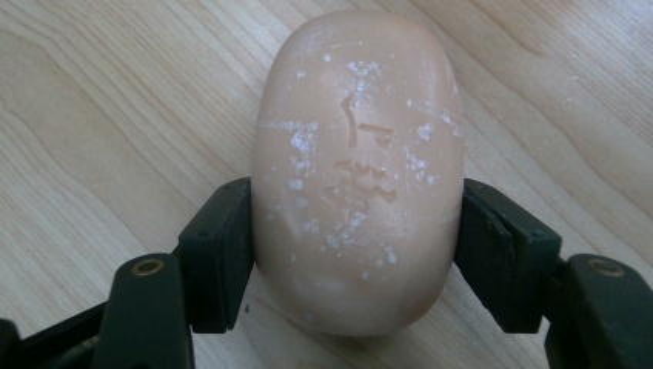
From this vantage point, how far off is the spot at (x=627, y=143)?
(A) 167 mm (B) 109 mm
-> B
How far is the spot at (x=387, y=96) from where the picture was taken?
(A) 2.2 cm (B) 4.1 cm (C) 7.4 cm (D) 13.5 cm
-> C
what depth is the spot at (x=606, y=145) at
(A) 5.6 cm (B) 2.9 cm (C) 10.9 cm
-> C
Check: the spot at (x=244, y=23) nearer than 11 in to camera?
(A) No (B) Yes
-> B
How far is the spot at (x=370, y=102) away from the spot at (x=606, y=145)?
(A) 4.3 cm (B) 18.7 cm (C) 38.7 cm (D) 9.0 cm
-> D
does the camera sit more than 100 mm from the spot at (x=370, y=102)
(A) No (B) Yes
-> A
